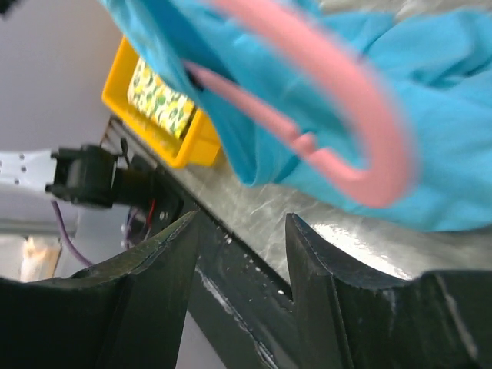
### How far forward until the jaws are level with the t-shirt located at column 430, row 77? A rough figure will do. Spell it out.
ninety-one millimetres

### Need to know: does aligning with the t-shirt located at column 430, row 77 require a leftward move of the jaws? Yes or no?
no

